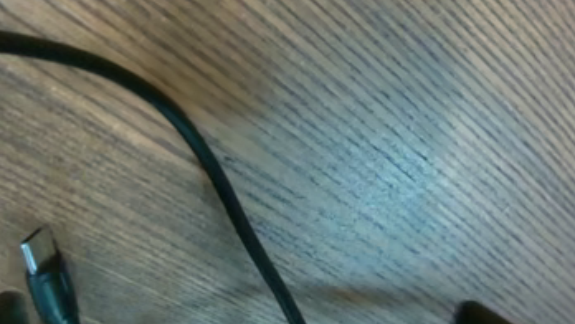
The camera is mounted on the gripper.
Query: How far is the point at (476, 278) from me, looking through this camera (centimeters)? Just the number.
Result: 17.2
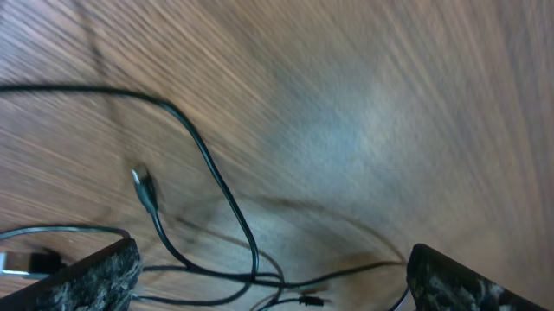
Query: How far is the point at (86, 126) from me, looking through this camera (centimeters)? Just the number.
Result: 12.9
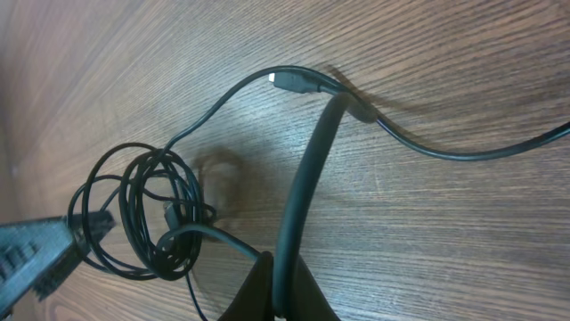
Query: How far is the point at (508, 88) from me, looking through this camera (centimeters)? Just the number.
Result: 11.7
